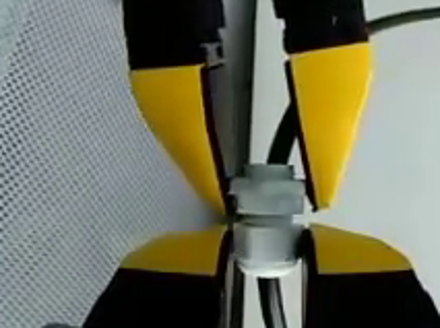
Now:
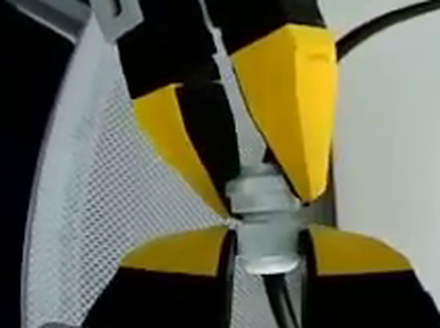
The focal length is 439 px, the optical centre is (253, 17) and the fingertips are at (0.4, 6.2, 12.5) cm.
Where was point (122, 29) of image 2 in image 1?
out of view
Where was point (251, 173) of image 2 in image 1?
[266, 175]
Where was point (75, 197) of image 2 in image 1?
out of view
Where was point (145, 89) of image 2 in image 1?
[155, 62]
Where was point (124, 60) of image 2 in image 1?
[127, 18]
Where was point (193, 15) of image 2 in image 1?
out of view
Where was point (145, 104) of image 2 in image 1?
[149, 76]
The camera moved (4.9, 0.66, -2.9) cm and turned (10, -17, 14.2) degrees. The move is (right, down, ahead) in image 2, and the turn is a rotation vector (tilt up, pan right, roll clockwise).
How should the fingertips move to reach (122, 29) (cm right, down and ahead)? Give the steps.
Same point in image 1: out of view, so can't triangulate
Estimated depth ≈ 14.2 cm
Right of the camera = (x - centre x) × depth / focal length = (122 - 253) × 14.2 / 439 = -4.2 cm
Down from the camera = (y - centre y) × depth / focal length = (29 - 17) × 14.2 / 439 = 0.4 cm
Offset = (right, down, depth) - fingertips = (-4.2, 0.4, 14.2) - (0.4, 6.2, 12.5) = (-4.6, -5.8, 1.7) cm
Between the fingers? no
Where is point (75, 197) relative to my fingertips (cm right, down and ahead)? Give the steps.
Same point in image 1: out of view, so can't triangulate
Estimated depth ≈ 24.1 cm
Right of the camera ≈ -11.1 cm
Down from the camera ≈ 11.2 cm
Offset = (right, down, depth) - fingertips = (-11.1, 11.2, 24.1) - (0.4, 6.2, 12.5) = (-11.5, 5.0, 11.6) cm
Between the fingers? no
